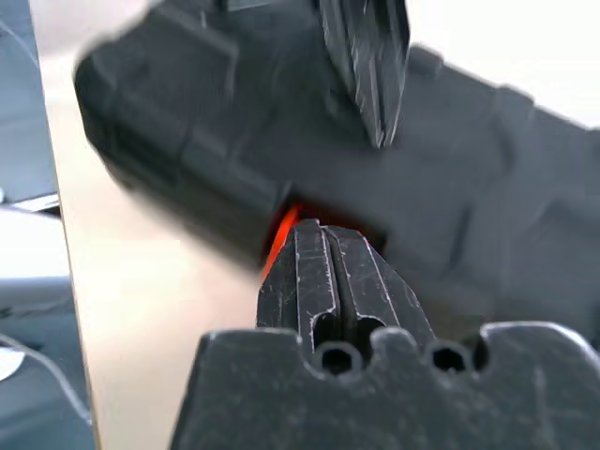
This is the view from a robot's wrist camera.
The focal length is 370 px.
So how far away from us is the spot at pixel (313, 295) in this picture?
2.5 inches
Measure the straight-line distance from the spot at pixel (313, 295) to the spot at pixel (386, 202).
2.7 inches
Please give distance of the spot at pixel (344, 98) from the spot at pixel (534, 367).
4.7 inches
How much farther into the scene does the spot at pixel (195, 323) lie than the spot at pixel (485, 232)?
1.1 inches
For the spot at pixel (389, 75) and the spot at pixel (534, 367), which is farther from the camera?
The spot at pixel (389, 75)
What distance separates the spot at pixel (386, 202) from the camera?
4.9 inches
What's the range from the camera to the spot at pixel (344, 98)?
5.8 inches
